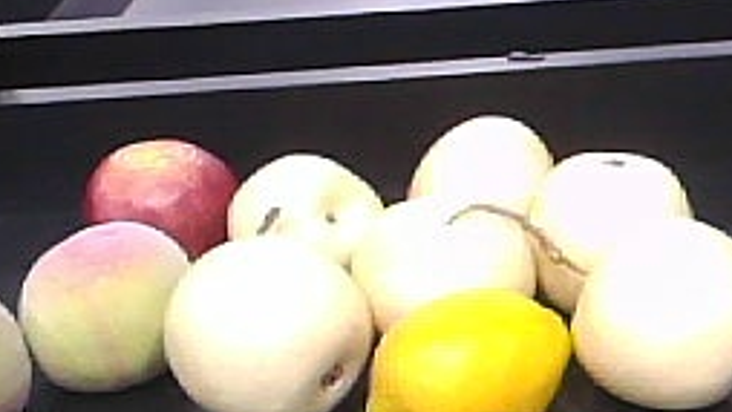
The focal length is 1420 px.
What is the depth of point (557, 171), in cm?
69.9
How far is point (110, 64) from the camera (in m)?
0.915
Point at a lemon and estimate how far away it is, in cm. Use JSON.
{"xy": [471, 364], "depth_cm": 57.5}
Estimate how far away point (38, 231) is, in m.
0.822
